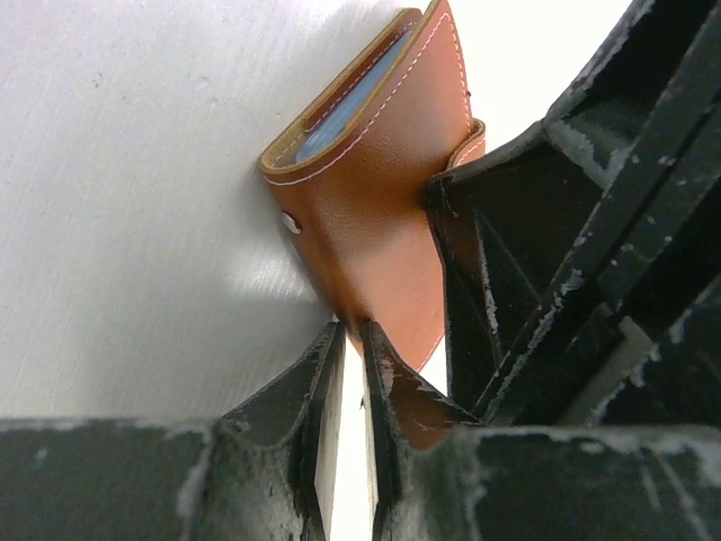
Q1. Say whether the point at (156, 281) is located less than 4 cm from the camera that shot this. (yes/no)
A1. no

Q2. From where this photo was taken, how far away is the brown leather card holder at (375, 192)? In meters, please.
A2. It's roughly 0.133 m from the lens.

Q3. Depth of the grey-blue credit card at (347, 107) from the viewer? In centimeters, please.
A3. 12.3 cm, roughly.

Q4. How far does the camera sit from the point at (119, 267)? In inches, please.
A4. Somewhere near 3.5 in.

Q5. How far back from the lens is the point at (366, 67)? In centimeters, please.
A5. 12.6 cm or so.

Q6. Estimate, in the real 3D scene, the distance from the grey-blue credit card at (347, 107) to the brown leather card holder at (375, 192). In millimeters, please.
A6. Estimated: 23 mm.

